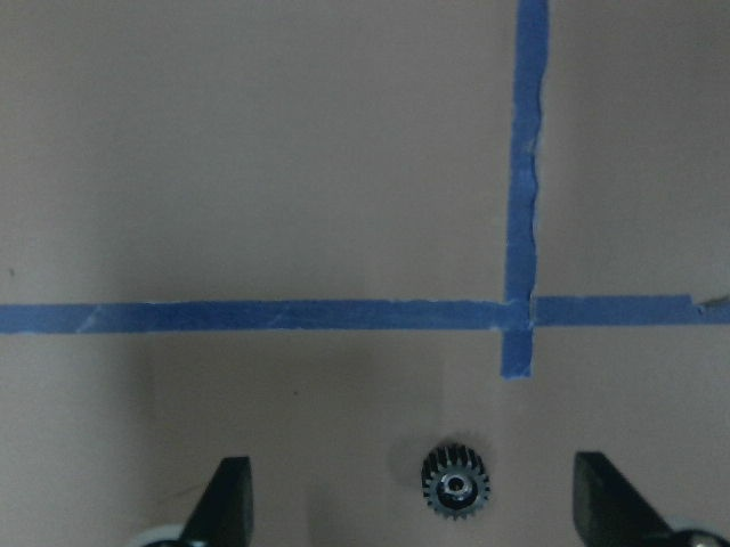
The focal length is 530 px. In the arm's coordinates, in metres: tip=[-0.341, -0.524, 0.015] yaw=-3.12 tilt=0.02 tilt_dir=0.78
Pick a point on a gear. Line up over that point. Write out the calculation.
Gear: pixel (456, 483)
Where the gripper would land: (406, 439)
Gap right in the picture ≈ 0.016 m
Gap up in the picture ≈ -0.013 m
Picture right, in the arm's axes = (cos(yaw), sin(yaw)) = (cos(-3.12), sin(-3.12)) = (-1.000, -0.022)
Picture up, in the arm's axes = (-sin(yaw), cos(yaw)) = (0.022, -1.000)
Move = gap right × picture right + gap up × picture up = 0.016 × (-1.000, -0.022) + (-0.013) × (0.022, -1.000) = (-0.016, 0.013) m
Goal = tip + move = (-0.341, -0.524) + (-0.016, 0.013) = (-0.357, -0.511) m
Distance to move = √((-0.016)² + 0.013²) = 0.021 m
Lined up before moving (within 0.02 m)? 0.021 ≥ 0.02, so no
